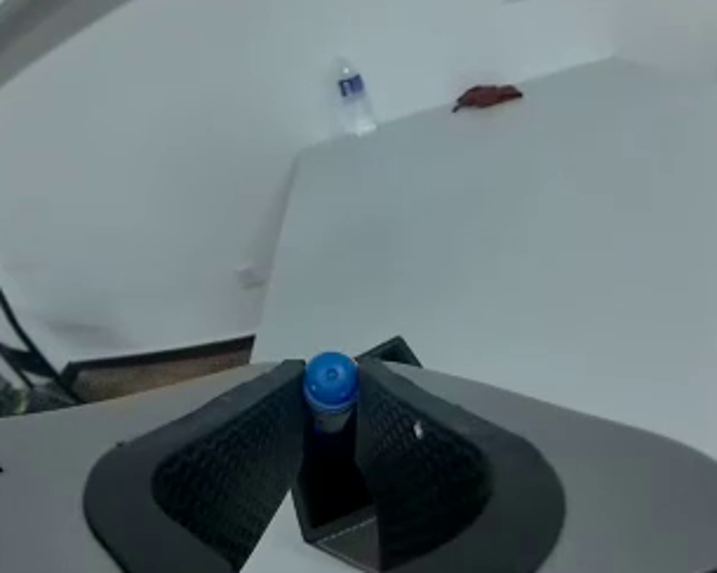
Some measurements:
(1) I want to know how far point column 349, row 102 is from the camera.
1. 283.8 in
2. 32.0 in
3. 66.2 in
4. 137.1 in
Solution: 2
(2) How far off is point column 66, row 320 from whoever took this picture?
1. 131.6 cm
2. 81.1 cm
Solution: 1
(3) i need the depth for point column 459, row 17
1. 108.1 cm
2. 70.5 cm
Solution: 2
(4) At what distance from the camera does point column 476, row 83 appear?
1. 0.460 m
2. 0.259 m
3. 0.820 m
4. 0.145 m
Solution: 3
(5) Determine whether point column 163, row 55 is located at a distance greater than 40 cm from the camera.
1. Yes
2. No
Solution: 1
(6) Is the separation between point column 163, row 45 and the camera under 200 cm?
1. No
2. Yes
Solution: 2
